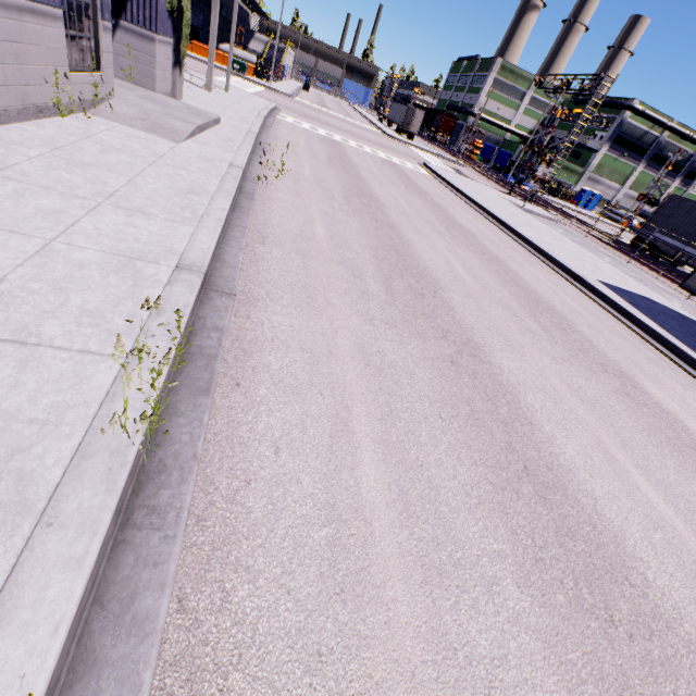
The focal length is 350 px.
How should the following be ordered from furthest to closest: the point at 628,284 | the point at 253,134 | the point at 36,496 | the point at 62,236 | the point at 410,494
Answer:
the point at 628,284
the point at 253,134
the point at 62,236
the point at 410,494
the point at 36,496

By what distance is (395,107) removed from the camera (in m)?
56.7

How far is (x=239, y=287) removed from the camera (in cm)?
486

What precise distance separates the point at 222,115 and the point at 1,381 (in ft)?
47.9

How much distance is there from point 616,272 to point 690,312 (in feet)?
10.9

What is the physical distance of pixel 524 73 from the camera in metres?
61.1

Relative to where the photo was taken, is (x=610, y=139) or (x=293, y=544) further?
(x=610, y=139)

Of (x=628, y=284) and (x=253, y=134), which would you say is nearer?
(x=253, y=134)

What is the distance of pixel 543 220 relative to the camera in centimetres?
2461

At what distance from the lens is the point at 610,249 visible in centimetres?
2206

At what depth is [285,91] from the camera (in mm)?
38094

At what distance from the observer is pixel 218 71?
33125 millimetres

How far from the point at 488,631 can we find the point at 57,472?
120 inches

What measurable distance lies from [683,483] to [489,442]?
3.05 metres

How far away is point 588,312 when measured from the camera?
981 centimetres

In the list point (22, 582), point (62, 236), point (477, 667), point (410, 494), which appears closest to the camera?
point (22, 582)

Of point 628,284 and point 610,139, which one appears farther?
point 610,139

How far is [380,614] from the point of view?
2311 millimetres

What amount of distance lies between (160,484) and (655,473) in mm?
5914

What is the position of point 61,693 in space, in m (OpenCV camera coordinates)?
(-1.31, 1.57, 1.59)

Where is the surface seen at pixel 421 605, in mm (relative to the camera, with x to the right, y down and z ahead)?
(515, 1804, 2441)

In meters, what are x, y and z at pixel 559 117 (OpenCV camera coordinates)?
(24.60, -26.75, 40.47)

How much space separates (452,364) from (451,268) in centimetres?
447
